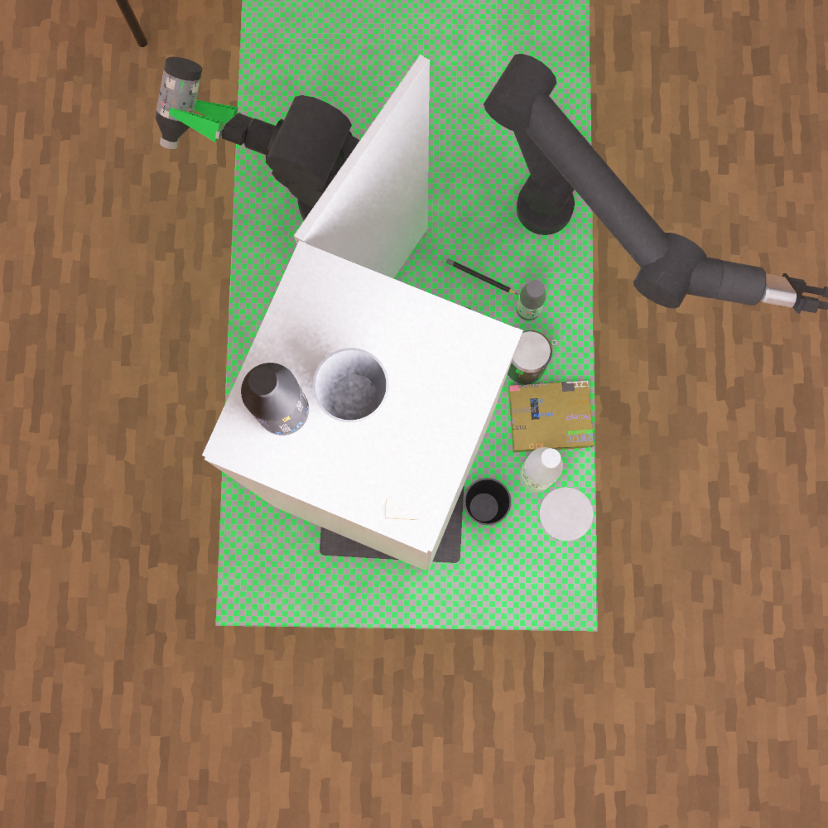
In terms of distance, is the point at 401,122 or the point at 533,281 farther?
the point at 533,281

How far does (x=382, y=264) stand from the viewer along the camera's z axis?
1.899 metres

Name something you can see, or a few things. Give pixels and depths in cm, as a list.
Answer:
- cup (487, 501): 199.2 cm
- box (551, 416): 199.2 cm

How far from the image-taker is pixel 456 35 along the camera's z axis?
2.142 metres

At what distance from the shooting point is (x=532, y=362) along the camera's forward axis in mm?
1924

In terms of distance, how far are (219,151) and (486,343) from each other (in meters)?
1.833

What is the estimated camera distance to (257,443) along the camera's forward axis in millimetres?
1356

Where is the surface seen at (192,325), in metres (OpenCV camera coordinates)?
(-0.566, -0.225, 2.921)

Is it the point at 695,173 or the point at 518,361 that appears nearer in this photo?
the point at 518,361

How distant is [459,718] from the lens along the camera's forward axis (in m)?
2.753

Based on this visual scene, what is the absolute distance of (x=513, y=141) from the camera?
6.910ft

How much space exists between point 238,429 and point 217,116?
31.94 inches

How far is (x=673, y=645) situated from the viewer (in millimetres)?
2778

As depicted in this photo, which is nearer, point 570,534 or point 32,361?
point 570,534

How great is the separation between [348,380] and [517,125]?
580 millimetres

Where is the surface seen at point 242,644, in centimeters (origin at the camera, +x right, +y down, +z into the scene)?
(-41.9, 56.2, 278.6)

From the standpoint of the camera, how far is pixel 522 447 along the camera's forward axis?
1.983 m

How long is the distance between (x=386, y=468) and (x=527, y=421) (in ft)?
2.241
